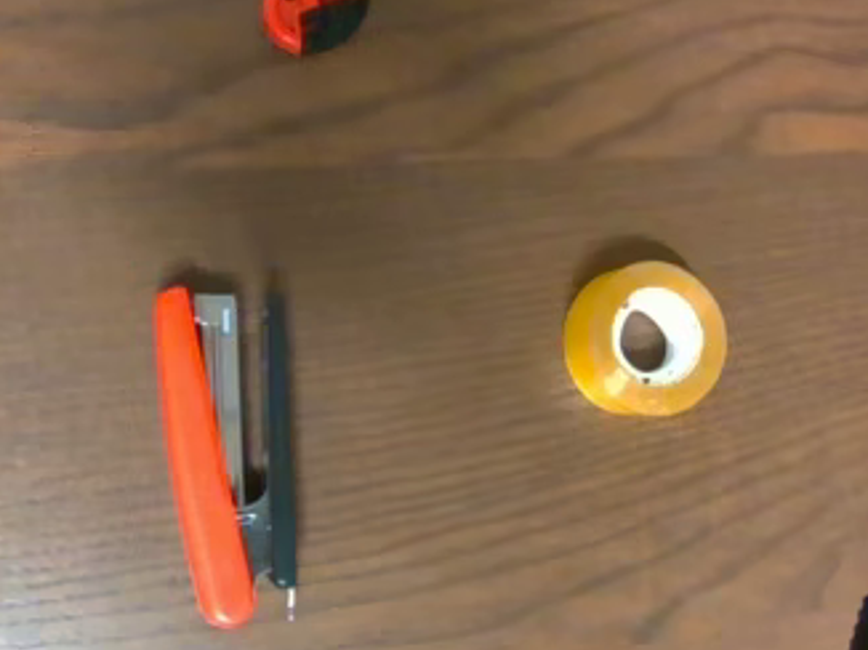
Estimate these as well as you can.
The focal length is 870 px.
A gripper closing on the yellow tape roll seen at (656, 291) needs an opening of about 5.8cm.
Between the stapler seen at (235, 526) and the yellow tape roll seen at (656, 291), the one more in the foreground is the stapler.
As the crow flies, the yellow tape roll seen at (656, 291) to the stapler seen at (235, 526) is 16.7cm.
